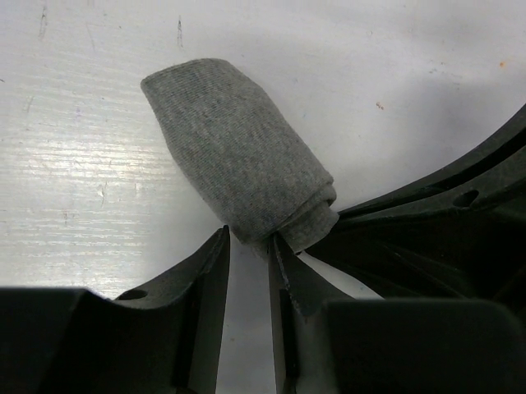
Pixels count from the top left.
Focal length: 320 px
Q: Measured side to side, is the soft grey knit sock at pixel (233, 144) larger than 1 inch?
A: Yes
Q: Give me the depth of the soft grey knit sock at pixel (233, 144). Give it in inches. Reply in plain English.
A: Estimated at 5.3 inches.
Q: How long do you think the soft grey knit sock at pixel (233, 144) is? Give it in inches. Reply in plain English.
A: It's 3.9 inches long.
